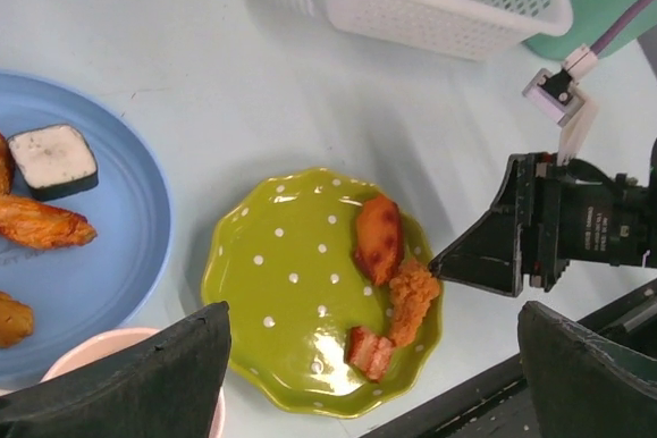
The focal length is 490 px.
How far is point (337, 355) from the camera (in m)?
0.38
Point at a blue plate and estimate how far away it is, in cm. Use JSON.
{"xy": [86, 285], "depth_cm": 31.7}
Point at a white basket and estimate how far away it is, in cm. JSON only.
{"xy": [461, 16], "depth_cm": 44.3}
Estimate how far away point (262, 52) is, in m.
0.44
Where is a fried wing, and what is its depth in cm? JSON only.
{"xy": [43, 226], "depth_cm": 29.6}
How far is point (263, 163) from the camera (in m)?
0.41
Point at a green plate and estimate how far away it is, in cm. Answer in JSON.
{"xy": [289, 283], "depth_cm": 37.6}
